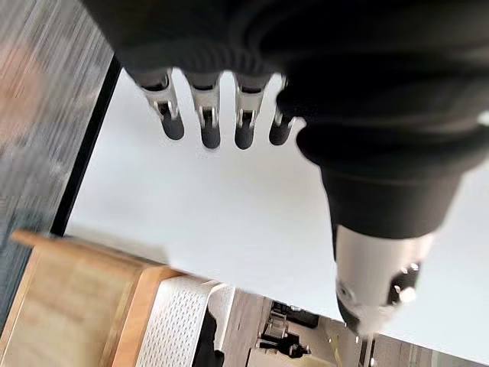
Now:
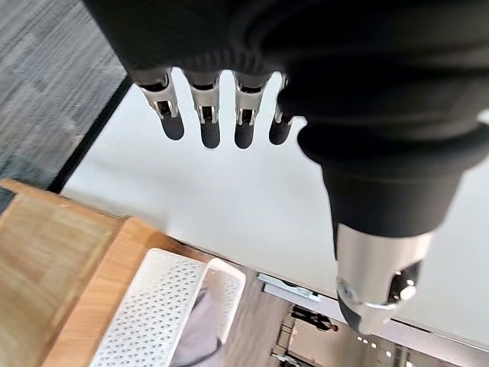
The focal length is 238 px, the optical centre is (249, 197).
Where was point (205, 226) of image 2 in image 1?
[202, 254]
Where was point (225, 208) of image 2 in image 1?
[215, 237]
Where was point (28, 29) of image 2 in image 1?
out of view
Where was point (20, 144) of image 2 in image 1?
[19, 199]
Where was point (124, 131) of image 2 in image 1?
[110, 164]
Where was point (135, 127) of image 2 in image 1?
[120, 159]
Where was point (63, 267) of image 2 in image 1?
[98, 311]
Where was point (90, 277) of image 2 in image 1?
[124, 319]
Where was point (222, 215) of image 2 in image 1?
[214, 243]
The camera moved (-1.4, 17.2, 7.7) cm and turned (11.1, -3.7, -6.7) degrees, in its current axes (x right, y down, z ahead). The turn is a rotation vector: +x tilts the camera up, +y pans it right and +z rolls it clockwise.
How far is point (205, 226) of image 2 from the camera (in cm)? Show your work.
Same point in image 1: (202, 254)
Lens distortion: small
With the camera's turn undone = (202, 254) rotated by (-11.1, 3.7, 6.7) degrees = (206, 299)
Parallax in y = 299 - 226 = 73 px
Pixels from centre = 299 - 197 = 102 px
Depth = (focal length × move down - pixels from centre × move ahead) / parallax = (238 × 17.2 - 102 × 7.7) / 73 = (4093.6 - 785.4) / 73 = 3308.2 / 73 = 45.3 cm
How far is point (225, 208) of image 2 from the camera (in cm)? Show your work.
Same point in image 1: (215, 237)
Lens distortion: small
With the camera's turn undone = (215, 237) rotated by (-11.1, 3.7, 6.7) degrees = (222, 282)
Parallax in y = 282 - 208 = 74 px
Pixels from centre = 282 - 197 = 85 px
Depth = (focal length × move down - pixels from centre × move ahead) / parallax = (238 × 17.2 - 85 × 7.7) / 74 = (4093.6 - 654.5) / 74 = 3439.1 / 74 = 46.5 cm
